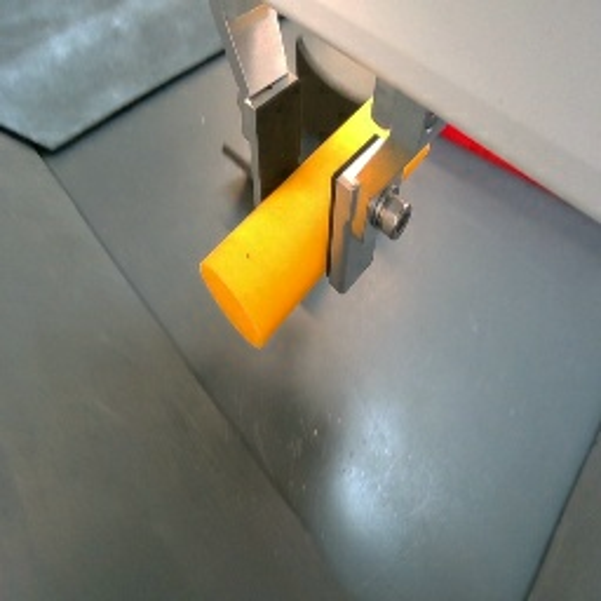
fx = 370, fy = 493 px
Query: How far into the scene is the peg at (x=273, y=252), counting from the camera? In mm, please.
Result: 133
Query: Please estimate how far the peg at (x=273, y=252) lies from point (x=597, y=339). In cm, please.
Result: 27.4
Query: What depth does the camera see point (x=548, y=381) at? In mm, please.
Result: 257
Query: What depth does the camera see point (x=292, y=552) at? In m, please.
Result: 0.193
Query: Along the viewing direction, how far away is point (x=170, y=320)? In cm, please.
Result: 29.4
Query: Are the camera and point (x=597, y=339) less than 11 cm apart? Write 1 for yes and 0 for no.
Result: 0
